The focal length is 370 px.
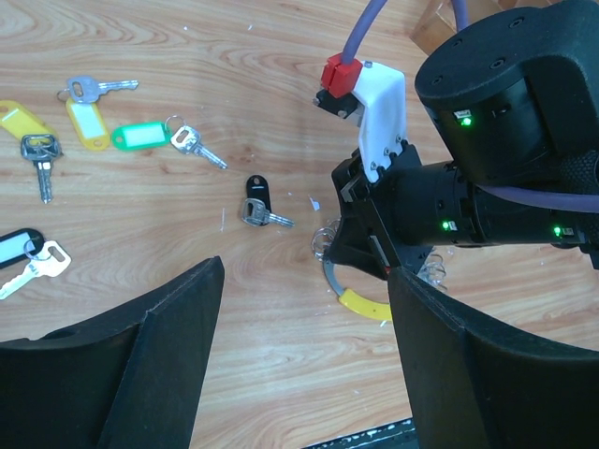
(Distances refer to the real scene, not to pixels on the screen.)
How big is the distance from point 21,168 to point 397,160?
0.283m

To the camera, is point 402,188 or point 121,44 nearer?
point 402,188

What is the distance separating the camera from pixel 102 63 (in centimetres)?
30.9

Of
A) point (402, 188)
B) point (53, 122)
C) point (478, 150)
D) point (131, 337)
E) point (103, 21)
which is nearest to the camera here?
point (131, 337)

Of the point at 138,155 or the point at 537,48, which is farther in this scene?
the point at 138,155

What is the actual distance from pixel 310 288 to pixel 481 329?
277 mm

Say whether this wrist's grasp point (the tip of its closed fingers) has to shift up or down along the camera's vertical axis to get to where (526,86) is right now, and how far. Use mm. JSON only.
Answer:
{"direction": "up", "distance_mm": 74}

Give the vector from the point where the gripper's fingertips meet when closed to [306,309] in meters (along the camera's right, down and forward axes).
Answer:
(0.002, 0.059, 0.201)

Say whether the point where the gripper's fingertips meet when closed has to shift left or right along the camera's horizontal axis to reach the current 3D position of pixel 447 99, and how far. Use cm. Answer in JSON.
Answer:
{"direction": "right", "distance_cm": 6.0}

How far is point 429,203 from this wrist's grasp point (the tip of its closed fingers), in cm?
11.5

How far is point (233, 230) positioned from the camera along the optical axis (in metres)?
0.334

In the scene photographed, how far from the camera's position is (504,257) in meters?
0.463

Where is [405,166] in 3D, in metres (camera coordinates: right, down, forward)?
(0.072, -0.044, 0.264)

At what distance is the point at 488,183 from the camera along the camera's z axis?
0.181m

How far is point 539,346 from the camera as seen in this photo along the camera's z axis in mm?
72

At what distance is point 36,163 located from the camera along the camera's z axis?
279mm

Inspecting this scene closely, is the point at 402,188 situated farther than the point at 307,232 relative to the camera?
No

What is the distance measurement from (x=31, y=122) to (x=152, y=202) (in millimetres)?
107

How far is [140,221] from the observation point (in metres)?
0.305

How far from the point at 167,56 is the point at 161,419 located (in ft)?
1.079

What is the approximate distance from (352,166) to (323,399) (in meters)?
0.227

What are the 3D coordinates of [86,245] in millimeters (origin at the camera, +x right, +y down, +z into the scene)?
(-173, 14, 287)

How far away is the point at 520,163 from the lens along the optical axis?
0.163 m

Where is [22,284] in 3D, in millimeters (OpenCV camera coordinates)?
(-208, 42, 266)

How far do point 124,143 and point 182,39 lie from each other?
11.7 centimetres

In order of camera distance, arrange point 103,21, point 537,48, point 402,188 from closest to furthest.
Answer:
point 537,48
point 402,188
point 103,21

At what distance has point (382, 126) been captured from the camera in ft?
0.778
